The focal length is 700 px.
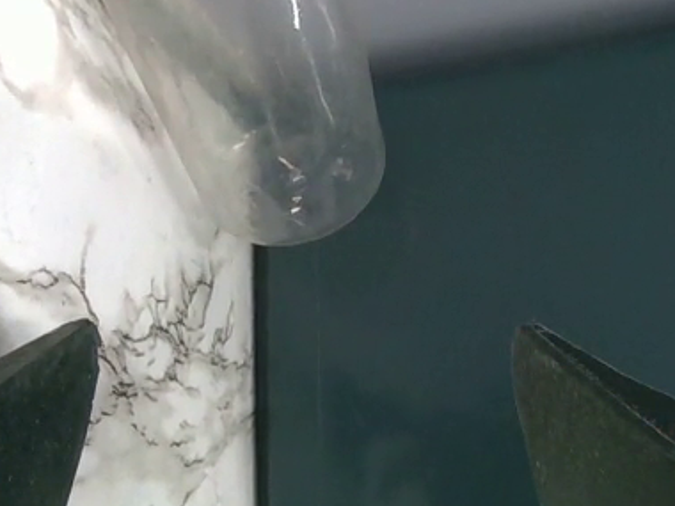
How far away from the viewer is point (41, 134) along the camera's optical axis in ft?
0.546

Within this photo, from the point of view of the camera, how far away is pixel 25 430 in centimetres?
11.4

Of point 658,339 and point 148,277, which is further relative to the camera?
point 658,339

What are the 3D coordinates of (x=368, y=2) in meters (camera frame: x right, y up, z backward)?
(0.012, 0.099, -0.275)

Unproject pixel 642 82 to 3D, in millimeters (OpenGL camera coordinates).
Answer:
(131, 73, -298)

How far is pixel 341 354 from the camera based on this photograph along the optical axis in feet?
1.011

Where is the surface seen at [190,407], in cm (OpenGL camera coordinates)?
(-5.2, -5.4, -24.4)

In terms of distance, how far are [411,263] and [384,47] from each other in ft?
0.320

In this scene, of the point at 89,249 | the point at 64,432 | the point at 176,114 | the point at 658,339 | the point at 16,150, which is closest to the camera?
the point at 64,432

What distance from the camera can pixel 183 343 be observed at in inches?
9.52

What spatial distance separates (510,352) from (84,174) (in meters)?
0.184

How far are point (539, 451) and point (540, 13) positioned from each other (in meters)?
0.220

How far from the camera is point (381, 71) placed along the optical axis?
33.3 cm

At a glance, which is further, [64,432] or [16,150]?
[16,150]

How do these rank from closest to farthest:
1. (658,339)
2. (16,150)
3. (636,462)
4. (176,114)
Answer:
(636,462)
(16,150)
(176,114)
(658,339)

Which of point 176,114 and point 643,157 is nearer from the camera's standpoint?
point 176,114

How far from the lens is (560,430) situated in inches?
4.57

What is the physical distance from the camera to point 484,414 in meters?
0.286

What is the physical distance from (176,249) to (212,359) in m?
0.052

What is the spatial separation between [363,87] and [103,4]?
0.082 meters

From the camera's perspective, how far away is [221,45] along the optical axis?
182 millimetres

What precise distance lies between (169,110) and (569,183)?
0.172m

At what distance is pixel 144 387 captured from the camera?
0.694 ft
